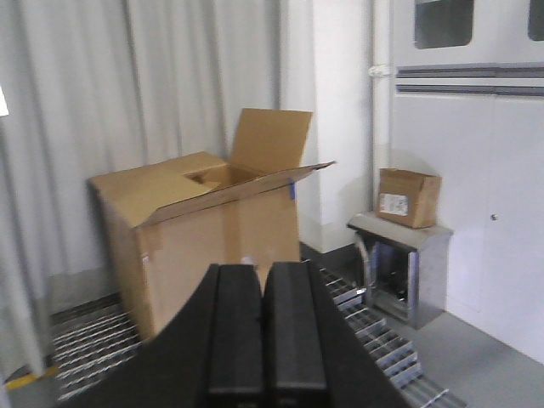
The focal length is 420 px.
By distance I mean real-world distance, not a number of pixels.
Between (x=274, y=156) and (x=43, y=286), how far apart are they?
3.180 feet

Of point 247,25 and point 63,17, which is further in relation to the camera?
point 247,25

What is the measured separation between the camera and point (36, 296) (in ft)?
4.908

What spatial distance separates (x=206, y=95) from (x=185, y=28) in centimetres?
26.4

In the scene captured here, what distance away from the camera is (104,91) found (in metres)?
1.522

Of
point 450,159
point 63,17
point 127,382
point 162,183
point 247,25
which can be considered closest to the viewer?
point 127,382

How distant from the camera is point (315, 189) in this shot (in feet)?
6.329

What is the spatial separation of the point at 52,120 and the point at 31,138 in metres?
0.092

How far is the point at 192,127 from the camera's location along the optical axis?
67.83 inches

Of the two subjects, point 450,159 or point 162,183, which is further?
point 450,159

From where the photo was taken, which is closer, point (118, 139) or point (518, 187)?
point (518, 187)

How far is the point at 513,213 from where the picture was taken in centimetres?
134.9

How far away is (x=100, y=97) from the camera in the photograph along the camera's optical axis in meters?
1.520

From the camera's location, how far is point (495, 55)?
1294 mm

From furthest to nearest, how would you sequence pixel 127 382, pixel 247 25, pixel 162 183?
pixel 247 25
pixel 162 183
pixel 127 382

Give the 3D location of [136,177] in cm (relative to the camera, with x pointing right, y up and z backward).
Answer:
(-44.2, 2.8, -146.4)

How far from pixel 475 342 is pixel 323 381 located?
5.569 feet

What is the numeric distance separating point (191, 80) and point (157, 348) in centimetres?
167.1

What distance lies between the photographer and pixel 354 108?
6.139 ft

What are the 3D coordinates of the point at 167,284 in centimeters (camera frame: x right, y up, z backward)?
(-25.1, -25.9, -109.7)

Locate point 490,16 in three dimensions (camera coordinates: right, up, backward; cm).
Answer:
(69.3, 51.4, -128.2)

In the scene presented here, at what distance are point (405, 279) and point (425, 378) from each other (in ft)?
1.197

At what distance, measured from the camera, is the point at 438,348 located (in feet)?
4.884
